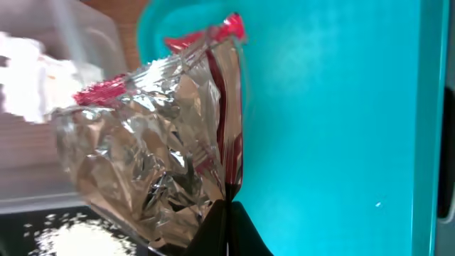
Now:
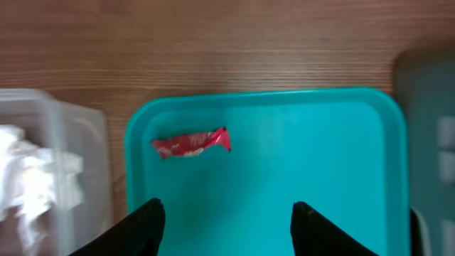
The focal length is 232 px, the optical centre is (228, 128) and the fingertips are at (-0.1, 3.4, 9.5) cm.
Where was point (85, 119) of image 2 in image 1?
[99, 30]
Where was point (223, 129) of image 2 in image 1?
[235, 14]
